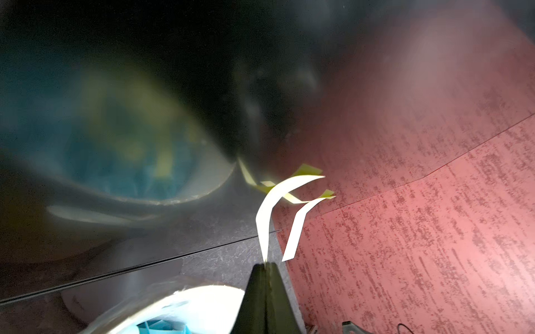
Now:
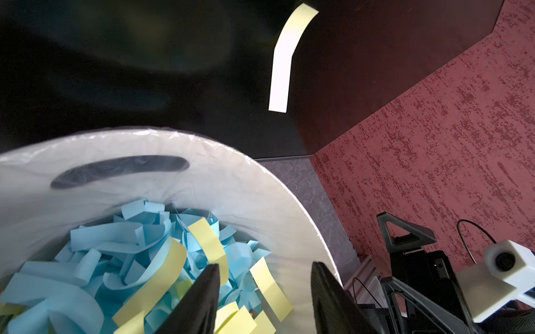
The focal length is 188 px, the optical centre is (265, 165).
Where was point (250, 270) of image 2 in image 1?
out of view
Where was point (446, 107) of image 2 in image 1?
[386, 202]
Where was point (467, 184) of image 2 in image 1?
[398, 270]
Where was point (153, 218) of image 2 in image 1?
out of view
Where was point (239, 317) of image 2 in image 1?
out of view
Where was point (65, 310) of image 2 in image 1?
out of view
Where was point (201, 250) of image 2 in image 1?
out of view
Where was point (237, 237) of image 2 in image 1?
out of view
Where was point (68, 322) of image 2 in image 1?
out of view
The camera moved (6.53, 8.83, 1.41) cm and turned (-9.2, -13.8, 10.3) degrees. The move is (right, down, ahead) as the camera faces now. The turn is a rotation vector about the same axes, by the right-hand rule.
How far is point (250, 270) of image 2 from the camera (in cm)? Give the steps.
Same point in image 1: out of view, so can't triangulate
Estimated depth ≈ 19.6 cm
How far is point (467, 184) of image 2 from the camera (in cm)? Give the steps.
Same point in image 1: (398, 270)
Lens distortion: small, but non-square pixels can throw off triangulation
Estimated depth ≈ 51.6 cm
